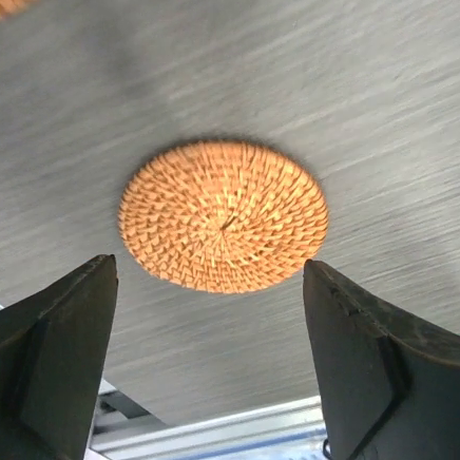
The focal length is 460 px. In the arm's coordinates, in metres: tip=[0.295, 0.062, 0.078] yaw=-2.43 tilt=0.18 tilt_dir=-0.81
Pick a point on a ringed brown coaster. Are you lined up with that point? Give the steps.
Ringed brown coaster: at (224, 209)
Where the gripper would land: (211, 160)
Error right in the image: about 0.006 m
Error up in the image: about -0.029 m
Image right, in the arm's axes = (cos(yaw), sin(yaw)) = (cos(-2.43), sin(-2.43)) = (-0.757, -0.653)
Image up, in the arm's axes = (-sin(yaw), cos(yaw)) = (0.653, -0.757)
Move = error right * image right + error up * image up = 0.006 * (-0.757, -0.653) + (-0.029) * (0.653, -0.757) = (-0.023, 0.018) m
New position = tip + move = (0.295, 0.062) + (-0.023, 0.018) = (0.272, 0.080) m
Length of the move = sqrt((-0.023)^2 + 0.018^2) = 0.029 m
Lined up (within 0.02 m)? 0.029 >= 0.02, so no
